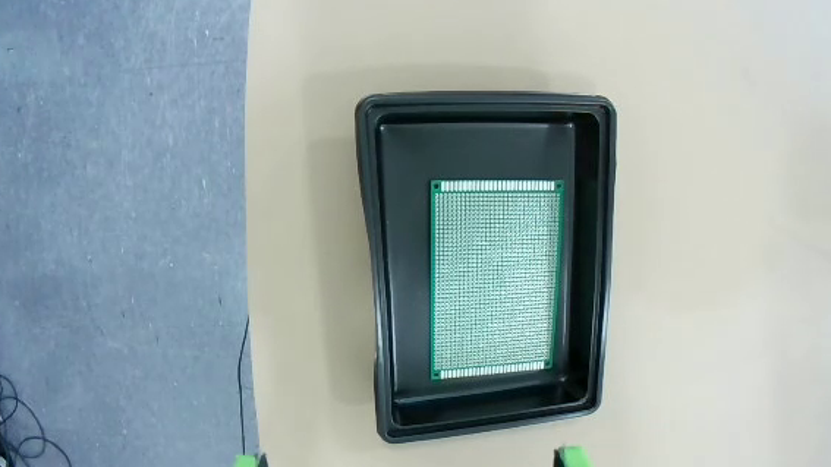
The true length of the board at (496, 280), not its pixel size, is 118 mm.
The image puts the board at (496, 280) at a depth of 307 mm.
